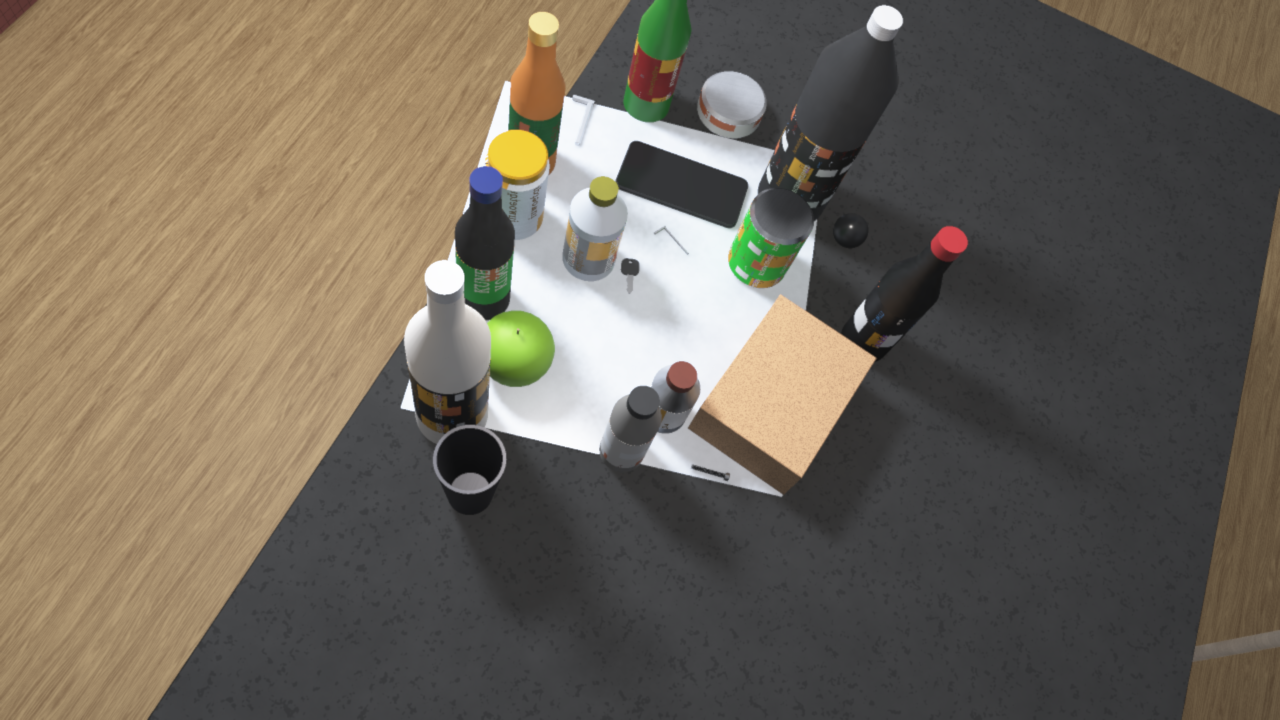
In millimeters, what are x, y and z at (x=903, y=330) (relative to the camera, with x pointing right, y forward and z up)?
(290, 1047, 32)

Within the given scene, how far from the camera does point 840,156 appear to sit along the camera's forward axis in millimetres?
1055

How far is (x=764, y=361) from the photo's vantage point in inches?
40.45

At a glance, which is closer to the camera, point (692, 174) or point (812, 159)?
point (812, 159)

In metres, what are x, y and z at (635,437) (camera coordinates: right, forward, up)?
(-0.004, 0.924, -0.075)

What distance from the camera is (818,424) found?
39.66 inches

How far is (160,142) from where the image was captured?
2058 millimetres

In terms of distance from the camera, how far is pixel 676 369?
3.156 ft

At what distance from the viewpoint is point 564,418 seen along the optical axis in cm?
103.5

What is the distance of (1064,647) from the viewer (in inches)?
40.19

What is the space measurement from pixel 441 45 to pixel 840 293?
149.5 centimetres

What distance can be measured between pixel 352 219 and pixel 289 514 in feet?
4.028

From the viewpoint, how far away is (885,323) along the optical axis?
104.0 centimetres

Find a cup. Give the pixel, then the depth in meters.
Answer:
(469, 467), 0.978 meters

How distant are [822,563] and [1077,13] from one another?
2295 millimetres

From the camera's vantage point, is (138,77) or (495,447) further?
(138,77)

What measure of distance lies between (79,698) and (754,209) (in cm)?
141.5

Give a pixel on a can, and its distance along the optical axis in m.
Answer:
(731, 104), 1.204 m

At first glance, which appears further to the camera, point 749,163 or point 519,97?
point 749,163
